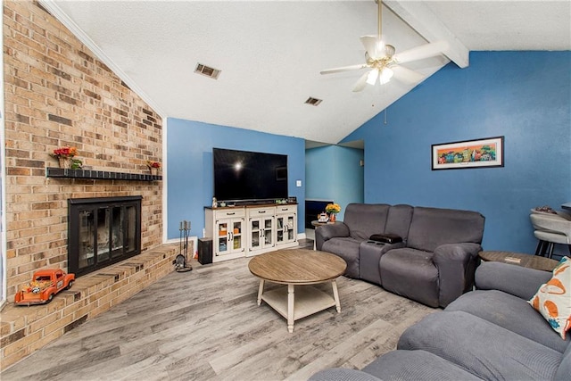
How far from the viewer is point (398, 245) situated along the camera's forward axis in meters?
2.93

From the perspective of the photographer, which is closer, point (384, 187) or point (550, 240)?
point (550, 240)

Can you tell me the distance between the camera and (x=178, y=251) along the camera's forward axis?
3.50 meters

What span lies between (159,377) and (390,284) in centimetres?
224

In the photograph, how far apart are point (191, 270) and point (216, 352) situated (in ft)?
6.00

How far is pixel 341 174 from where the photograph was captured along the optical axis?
241 inches

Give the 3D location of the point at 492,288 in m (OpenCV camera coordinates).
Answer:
(1.52, 0.72, 1.72)

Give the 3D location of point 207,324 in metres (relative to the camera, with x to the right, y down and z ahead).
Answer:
(-0.67, 1.15, 2.00)

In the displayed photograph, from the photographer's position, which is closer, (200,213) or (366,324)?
(366,324)

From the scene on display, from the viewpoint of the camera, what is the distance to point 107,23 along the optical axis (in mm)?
2203

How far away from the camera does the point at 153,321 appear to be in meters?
2.03

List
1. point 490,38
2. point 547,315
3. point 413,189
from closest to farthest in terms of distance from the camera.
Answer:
point 547,315 → point 490,38 → point 413,189

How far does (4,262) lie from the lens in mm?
1725

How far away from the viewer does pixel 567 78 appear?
2834 millimetres

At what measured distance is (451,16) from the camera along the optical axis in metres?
2.60

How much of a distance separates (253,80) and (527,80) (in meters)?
3.68

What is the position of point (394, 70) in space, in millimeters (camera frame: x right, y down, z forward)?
(1152, -1260, 2469)

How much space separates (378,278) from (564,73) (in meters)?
3.38

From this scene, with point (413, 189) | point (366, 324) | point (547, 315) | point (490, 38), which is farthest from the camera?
point (413, 189)

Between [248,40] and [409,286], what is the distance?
3.20m

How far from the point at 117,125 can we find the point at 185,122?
1221 mm

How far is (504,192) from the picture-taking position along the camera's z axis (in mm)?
3338

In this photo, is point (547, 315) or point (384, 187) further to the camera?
point (384, 187)
